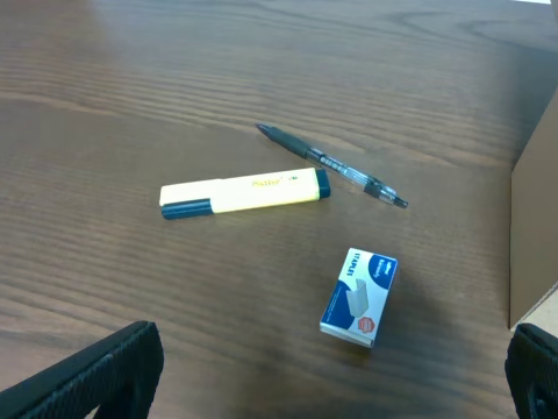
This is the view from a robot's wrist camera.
Is the dark pen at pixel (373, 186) at a distance of less than 300 millimetres from the tips of the gripper fingers? Reply YES or NO. YES.
Report the distance the highlighter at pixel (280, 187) lies ahead of the fingertips along the gripper's heading. Reply in plain English. About 175 millimetres, forward only.
Is the highlighter leftward or rightward of the gripper? Reply in plain English. For the highlighter, it's left.
